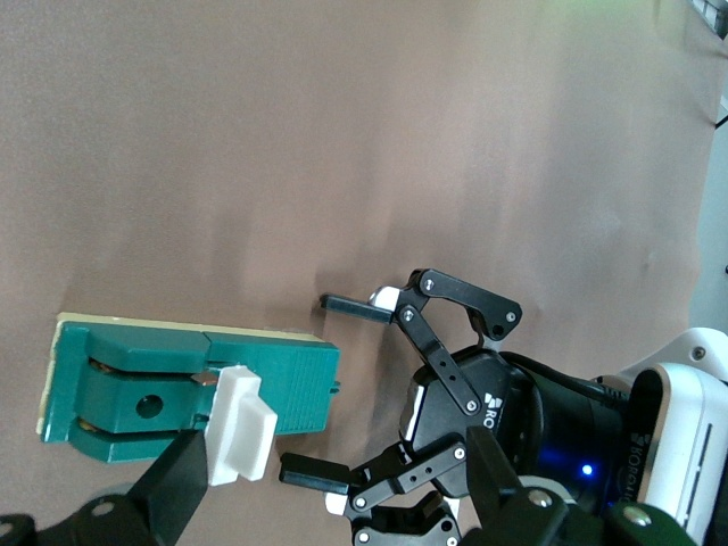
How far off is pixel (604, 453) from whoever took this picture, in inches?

Approx. 7.1 inches

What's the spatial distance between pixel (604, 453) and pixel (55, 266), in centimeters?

Approx. 23.1 centimeters

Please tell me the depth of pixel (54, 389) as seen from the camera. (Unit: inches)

Approx. 5.7 inches

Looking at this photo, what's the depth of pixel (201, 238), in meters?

Approx. 0.197 meters

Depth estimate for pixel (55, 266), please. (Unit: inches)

Approx. 6.5 inches

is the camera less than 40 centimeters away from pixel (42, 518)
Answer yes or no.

Yes

